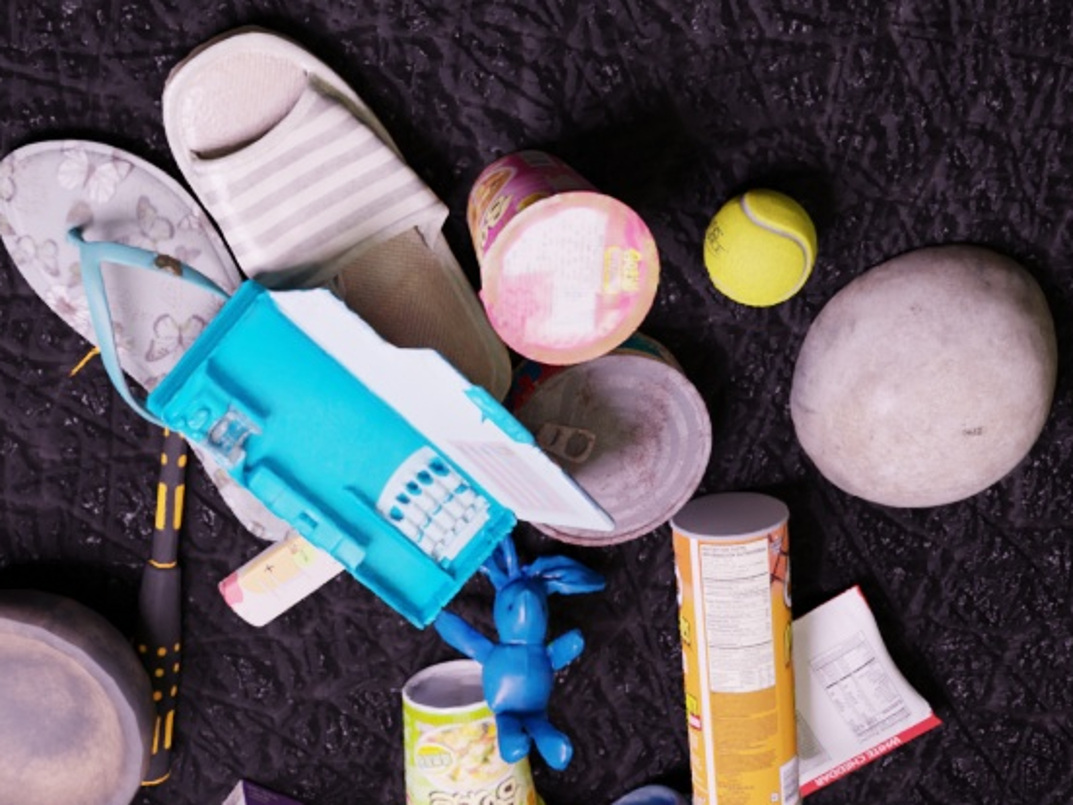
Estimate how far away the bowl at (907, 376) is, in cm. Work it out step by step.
Edge pixels: (792, 378), (1056, 378)
Actual span across the line of sight ~ 16.7 cm
Span in pixels = 1056 - 792 = 264 px
Focal length ~ 1780 px
Depth = focal length * actual span / span in pixels = 1780 * 16.7 / 264 = 112.6 cm
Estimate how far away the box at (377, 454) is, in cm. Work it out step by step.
Edge pixels: (245, 280), (551, 525)
Actual span across the line of sight ~ 22.1 cm
Span in pixels = sqrt((551 - 245)**2 + (525 - 280)**2) = 392 px
Depth = focal length * actual span / span in pixels = 1780 * 22.1 / 392 = 100.4 cm
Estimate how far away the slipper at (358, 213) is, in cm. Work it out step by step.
Edge pixels: (218, 37), (499, 399)
Actual span across the line of sight ~ 25.7 cm
Span in pixels = sqrt((499 - 218)**2 + (399 - 37)**2) = 458 px
Depth = focal length * actual span / span in pixels = 1780 * 25.7 / 458 = 99.9 cm
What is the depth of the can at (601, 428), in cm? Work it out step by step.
Edge pixels: (598, 356), (644, 536)
Actual span across the line of sight ~ 11.4 cm
Span in pixels = sqrt((644 - 598)**2 + (536 - 356)**2) = 186 px
Depth = focal length * actual span / span in pixels = 1780 * 11.4 / 186 = 109.1 cm
